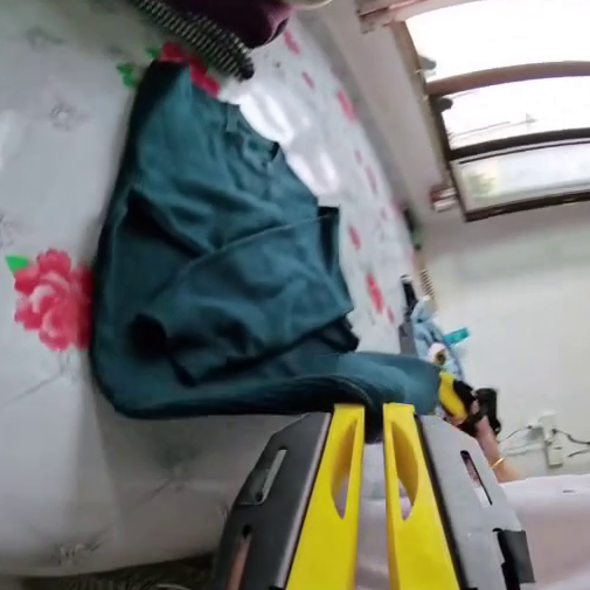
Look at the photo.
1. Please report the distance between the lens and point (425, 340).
About 112.8 cm.
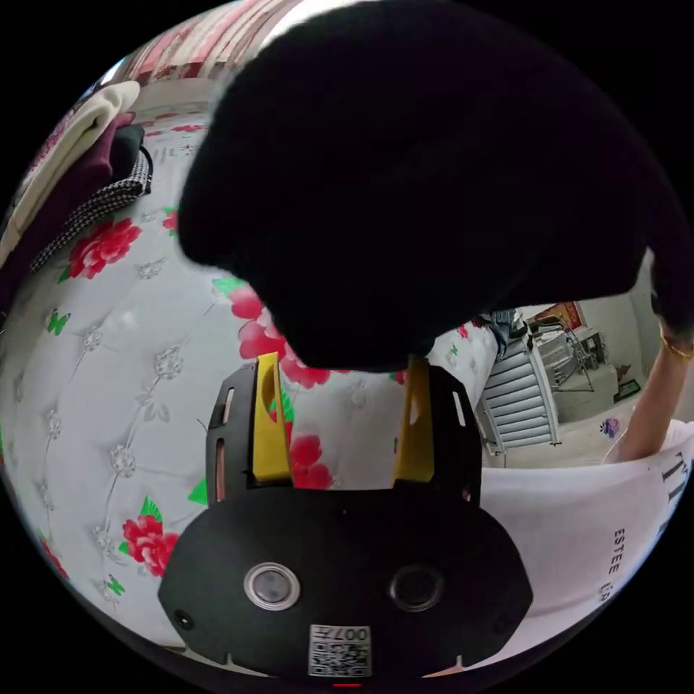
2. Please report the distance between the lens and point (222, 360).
About 20.3 cm.
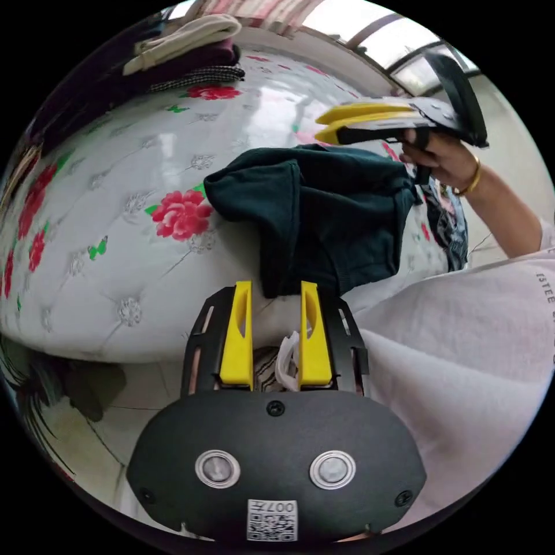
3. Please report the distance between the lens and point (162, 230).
About 16.5 cm.
